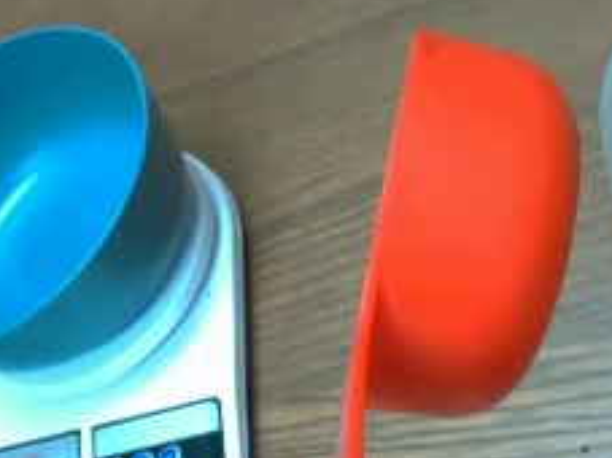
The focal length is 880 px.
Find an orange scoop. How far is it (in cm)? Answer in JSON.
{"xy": [481, 184], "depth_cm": 11.6}
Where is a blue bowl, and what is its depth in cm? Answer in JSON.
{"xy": [20, 206], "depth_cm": 46.1}
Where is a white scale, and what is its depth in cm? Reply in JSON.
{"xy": [103, 440], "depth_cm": 40.0}
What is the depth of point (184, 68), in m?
0.53
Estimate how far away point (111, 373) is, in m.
0.40
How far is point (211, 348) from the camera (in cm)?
40.0
